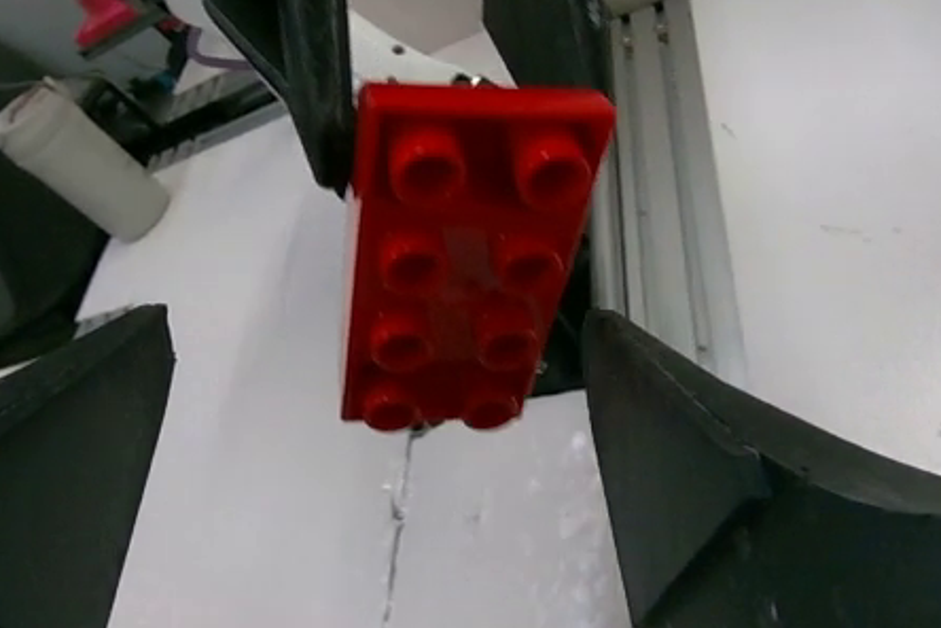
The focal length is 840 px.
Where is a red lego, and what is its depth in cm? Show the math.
Location: (475, 177)
Edge pixels: (355, 255), (571, 262)
Apparent size = √((571 - 355)² + (262 - 255)²) = 216 px
True size ≈ 3.0 cm
Depth = focal length × true size / apparent size = 840 × 3.0 / 216 = 11.7 cm
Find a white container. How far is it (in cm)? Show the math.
Location: (41, 130)
Edge pixels: (10, 104), (160, 218)
Apparent size = √((160 - 10)² + (218 - 104)²) = 188 px
True size ≈ 19.3 cm
Depth = focal length × true size / apparent size = 840 × 19.3 / 188 = 86.2 cm
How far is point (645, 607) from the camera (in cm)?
10.8
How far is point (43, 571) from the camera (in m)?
0.097
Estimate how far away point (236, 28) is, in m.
0.163
